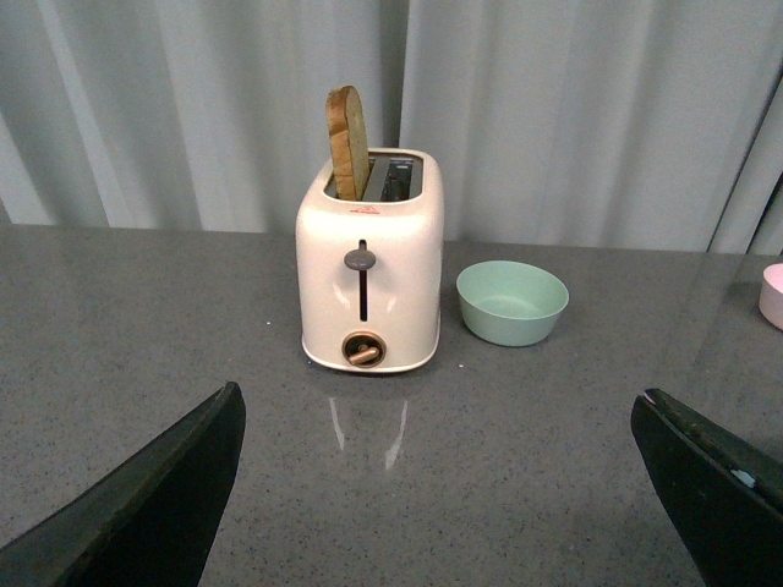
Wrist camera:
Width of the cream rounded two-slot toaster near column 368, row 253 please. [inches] 4.7 in
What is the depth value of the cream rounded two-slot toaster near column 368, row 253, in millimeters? 375 mm
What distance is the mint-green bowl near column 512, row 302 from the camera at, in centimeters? 57.1 cm
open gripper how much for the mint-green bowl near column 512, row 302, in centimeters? 11.2 cm
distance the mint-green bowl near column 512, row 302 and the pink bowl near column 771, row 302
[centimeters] 30.0 cm
